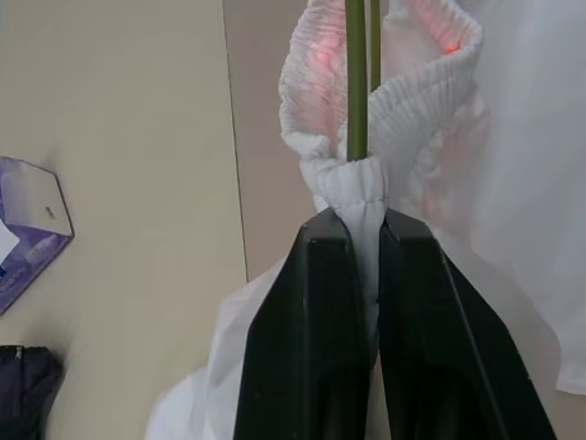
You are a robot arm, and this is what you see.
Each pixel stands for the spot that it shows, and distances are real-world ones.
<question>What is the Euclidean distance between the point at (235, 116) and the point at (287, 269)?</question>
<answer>31.9 centimeters</answer>
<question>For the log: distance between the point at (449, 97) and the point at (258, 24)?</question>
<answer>31.4 centimeters</answer>
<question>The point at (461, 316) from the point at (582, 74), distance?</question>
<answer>22.6 centimeters</answer>
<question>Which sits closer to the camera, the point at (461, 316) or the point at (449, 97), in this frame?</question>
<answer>The point at (461, 316)</answer>
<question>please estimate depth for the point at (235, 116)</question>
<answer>37.8 centimeters</answer>
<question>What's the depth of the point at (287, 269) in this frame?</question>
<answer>7.4 centimeters</answer>
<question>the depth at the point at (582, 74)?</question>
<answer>23.6 centimeters</answer>
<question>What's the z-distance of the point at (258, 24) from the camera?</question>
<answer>39.6 centimeters</answer>
